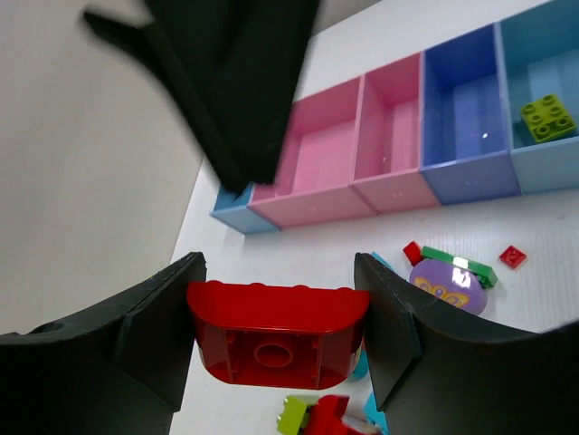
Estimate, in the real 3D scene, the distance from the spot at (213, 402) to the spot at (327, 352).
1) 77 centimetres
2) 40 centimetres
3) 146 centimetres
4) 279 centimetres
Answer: 2
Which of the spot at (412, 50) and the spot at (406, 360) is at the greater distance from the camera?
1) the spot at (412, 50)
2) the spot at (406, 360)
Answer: 1
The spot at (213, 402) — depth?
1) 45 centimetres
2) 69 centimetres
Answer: 1
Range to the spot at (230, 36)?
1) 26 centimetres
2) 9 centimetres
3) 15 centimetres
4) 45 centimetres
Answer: 2
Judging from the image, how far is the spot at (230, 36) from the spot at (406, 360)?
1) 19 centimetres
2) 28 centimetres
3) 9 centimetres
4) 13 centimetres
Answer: 3
